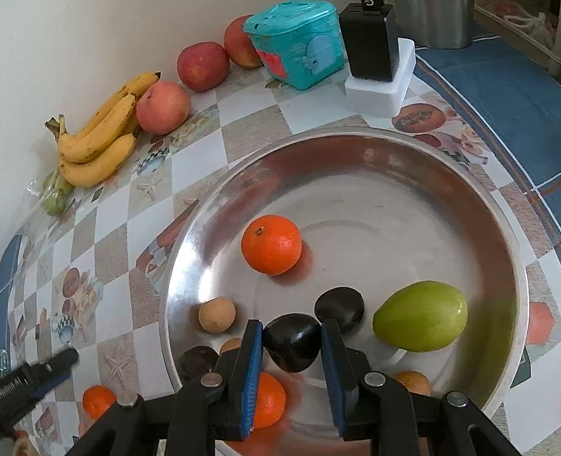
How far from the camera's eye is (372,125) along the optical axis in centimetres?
22.8

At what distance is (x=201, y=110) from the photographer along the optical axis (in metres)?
0.328

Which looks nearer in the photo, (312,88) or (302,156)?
(302,156)

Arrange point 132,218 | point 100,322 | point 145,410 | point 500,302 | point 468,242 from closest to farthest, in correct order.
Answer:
point 145,410, point 500,302, point 468,242, point 100,322, point 132,218

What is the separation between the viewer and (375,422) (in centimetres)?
5.9

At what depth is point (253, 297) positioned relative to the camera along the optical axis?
7.59 inches

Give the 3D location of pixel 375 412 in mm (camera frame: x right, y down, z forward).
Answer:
(27, 52, 63)

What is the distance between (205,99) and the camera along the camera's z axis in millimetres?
341

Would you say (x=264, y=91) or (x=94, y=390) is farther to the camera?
(x=264, y=91)

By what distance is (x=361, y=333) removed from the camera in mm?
158

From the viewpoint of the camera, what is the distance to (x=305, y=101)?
0.877ft

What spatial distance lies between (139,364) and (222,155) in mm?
215

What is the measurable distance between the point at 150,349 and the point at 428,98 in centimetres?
34.6

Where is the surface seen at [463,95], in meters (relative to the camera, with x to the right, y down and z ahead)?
(0.179, -0.139, 0.209)

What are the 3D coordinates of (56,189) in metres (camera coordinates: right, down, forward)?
(-0.378, -0.078, 0.352)

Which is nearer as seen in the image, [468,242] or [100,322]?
[468,242]

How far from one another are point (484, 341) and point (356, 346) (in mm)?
82

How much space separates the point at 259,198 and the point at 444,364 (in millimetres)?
177

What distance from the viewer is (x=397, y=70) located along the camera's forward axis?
20.8 cm

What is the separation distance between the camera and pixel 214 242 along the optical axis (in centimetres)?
20.9

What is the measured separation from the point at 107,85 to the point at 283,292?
0.450 m

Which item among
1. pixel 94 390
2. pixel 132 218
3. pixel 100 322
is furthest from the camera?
pixel 132 218

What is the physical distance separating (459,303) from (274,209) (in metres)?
0.147
